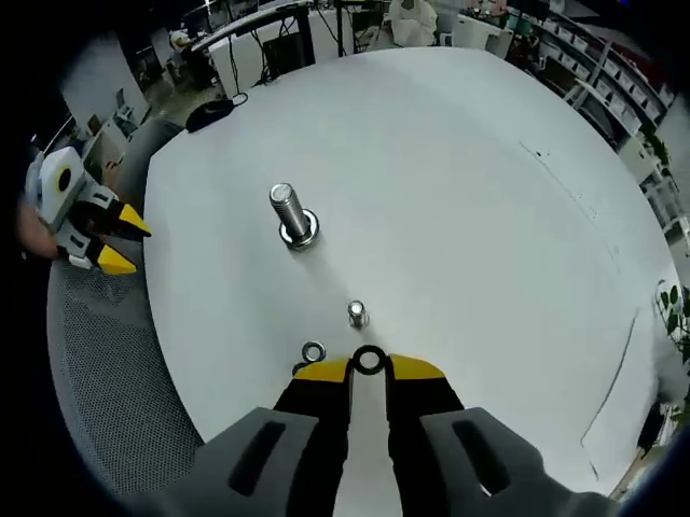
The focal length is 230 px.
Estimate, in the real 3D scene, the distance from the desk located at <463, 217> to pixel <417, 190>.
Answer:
around 2.2 inches
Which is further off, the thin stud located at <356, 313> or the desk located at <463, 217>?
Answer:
the desk
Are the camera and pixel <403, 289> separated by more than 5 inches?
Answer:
yes
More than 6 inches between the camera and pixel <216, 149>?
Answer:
yes
